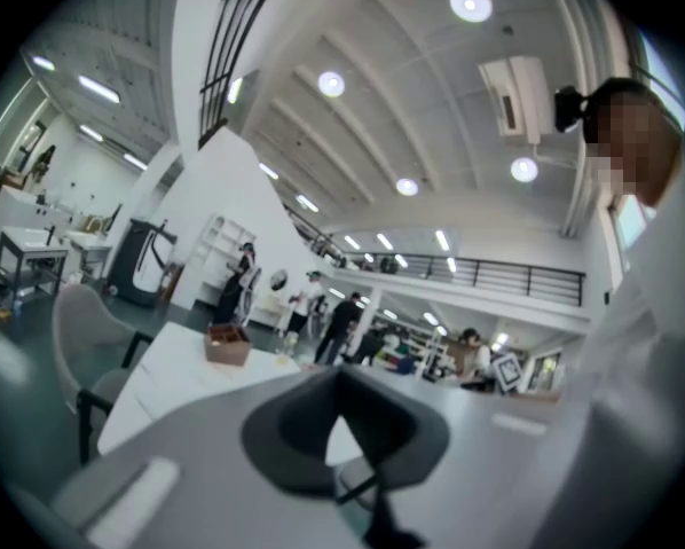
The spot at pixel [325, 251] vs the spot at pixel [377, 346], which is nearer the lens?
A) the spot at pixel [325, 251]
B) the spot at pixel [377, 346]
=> B) the spot at pixel [377, 346]
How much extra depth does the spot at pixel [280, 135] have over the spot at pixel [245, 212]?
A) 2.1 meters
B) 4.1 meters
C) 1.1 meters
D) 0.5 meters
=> A) 2.1 meters
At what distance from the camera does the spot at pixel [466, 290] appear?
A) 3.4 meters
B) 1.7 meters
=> A) 3.4 meters
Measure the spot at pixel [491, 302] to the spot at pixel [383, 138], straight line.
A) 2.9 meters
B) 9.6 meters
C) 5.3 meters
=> C) 5.3 meters
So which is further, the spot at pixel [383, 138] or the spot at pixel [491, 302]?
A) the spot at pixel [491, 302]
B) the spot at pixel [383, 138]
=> B) the spot at pixel [383, 138]
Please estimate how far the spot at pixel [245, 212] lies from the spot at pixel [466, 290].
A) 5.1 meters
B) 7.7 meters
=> A) 5.1 meters
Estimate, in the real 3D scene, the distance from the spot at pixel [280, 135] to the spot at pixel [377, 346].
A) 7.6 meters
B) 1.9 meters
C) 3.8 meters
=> A) 7.6 meters
